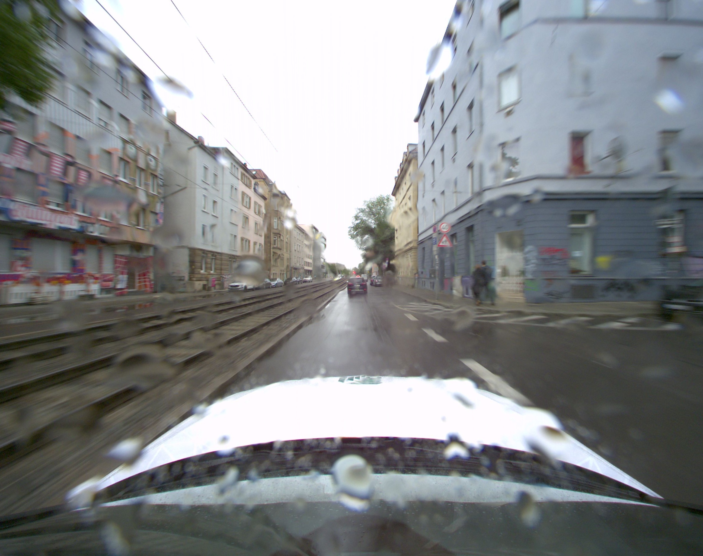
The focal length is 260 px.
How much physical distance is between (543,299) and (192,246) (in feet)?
95.9

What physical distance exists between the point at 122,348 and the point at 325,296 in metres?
14.6

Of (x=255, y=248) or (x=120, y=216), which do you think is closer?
(x=120, y=216)

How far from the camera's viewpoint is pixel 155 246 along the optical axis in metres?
26.6

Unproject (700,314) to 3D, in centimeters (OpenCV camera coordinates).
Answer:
(934, 102, 714)

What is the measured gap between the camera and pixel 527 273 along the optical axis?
11.3 m

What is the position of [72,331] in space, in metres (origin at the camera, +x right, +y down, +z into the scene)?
(-7.32, 1.39, 6.78)

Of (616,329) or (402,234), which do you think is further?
(402,234)

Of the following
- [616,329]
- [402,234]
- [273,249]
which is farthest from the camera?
[273,249]

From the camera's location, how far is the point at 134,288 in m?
23.1

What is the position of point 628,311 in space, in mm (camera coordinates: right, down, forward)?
(9083, 1147, 8788)

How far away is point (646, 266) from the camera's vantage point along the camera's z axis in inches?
435

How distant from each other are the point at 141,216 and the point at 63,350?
21.3 metres

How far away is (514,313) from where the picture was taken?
976 cm

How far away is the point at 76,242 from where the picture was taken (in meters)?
17.4

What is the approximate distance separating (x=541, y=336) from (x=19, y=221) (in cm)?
2362

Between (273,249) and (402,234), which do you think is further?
(273,249)

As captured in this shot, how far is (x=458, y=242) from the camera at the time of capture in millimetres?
15789

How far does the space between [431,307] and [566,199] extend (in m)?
7.17

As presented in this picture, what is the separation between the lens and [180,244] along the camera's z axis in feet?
87.3

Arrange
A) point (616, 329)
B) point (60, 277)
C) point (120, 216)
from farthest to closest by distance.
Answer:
point (120, 216), point (60, 277), point (616, 329)

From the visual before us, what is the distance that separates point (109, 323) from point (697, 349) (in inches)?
596

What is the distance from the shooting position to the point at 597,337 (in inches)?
238
